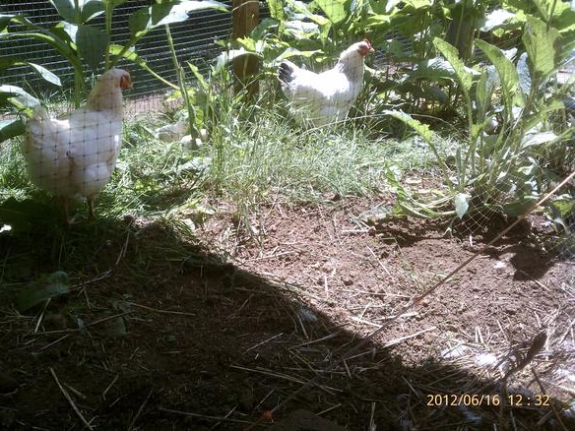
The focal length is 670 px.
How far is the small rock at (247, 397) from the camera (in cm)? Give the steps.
Edges: (247, 386), (245, 411)
Real size ≈ 7.2 cm
Size in pixels = √((247 − 245)² + (411 − 386)²) = 25 px
Depth = focal length × real size / size in pixels = 670 × 7.2 / 25 = 193.0 cm
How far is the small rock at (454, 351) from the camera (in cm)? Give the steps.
Edges: (442, 357), (467, 346)
Real size ≈ 9.3 cm
Size in pixels = √((467 − 442)² + (357 − 346)²) = 27 px
Depth = focal length × real size / size in pixels = 670 × 9.3 / 27 = 230.8 cm
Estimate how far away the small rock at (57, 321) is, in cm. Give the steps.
Edges: (44, 322), (67, 322)
Real size ≈ 7.5 cm
Size in pixels = 67 − 44 = 23 px
Depth = focal length × real size / size in pixels = 670 × 7.5 / 23 = 218.5 cm
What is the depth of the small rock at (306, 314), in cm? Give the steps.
Edges: (298, 312), (317, 320)
Real size ≈ 7.6 cm
Size in pixels = √((317 − 298)² + (320 − 312)²) = 21 px
Depth = focal length × real size / size in pixels = 670 × 7.6 / 21 = 242.5 cm
